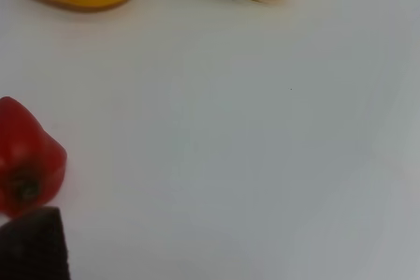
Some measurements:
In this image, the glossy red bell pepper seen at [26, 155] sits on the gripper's left.
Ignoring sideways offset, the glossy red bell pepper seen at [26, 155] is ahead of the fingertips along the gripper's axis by 21 cm.
